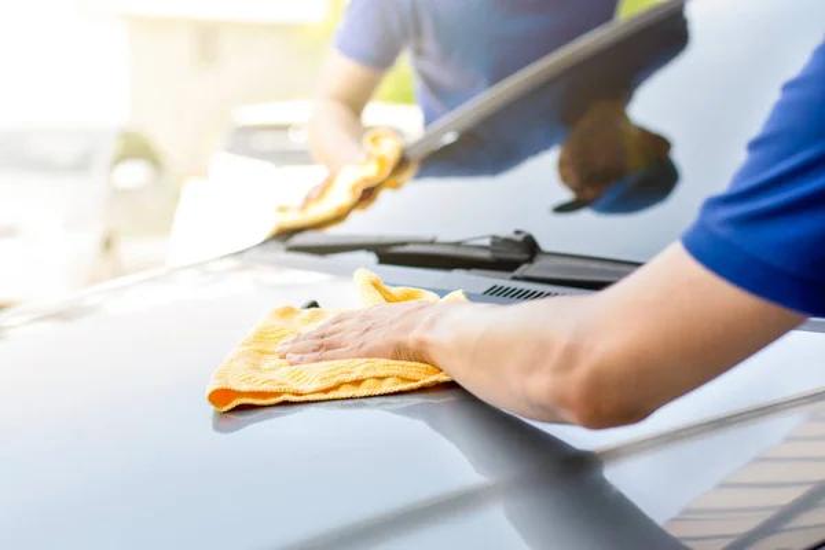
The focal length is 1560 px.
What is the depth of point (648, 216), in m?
1.917
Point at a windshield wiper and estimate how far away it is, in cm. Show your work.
Position in the image: (473, 256)
Endpoints: (289, 239), (633, 270)
Span in pixels = sqrt((633 - 289)**2 + (270 - 239)**2) = 345 px
Real span ~ 43.9 cm
Distance from the camera = focal length * real span / span in pixels = 1560 * 43.9 / 345 = 198.5 cm
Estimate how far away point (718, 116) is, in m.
1.936
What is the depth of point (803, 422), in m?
1.484
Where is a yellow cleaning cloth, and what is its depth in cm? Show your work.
Position in the image: (322, 377)
Endpoints: (209, 385), (465, 300)
Span in pixels = sqrt((465 - 209)**2 + (385 - 300)**2) = 270 px
Real span ~ 27.7 cm
Distance from the camera = focal length * real span / span in pixels = 1560 * 27.7 / 270 = 160.0 cm
